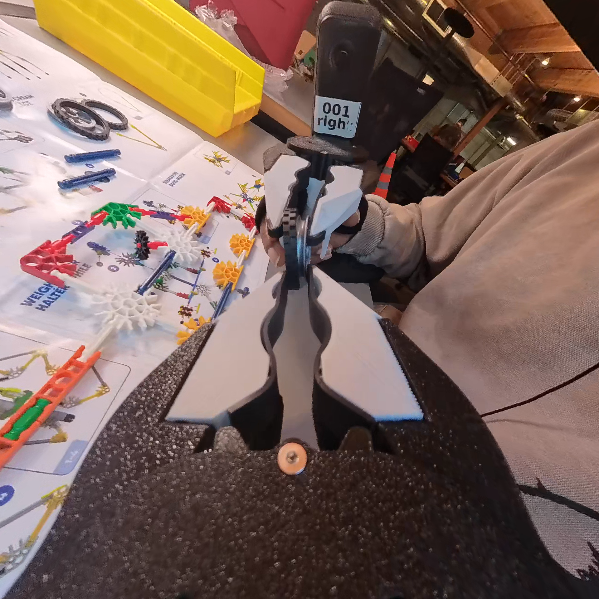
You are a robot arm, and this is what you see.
camera depth of pixel <519, 215>	9.8 inches
viewer distance to pixel <159, 208>	9.9 inches
distance camera to pixel <331, 241>	10.4 inches
pixel <435, 164> depth (from camera)	115.3 inches
camera range to pixel <109, 469>	2.1 inches
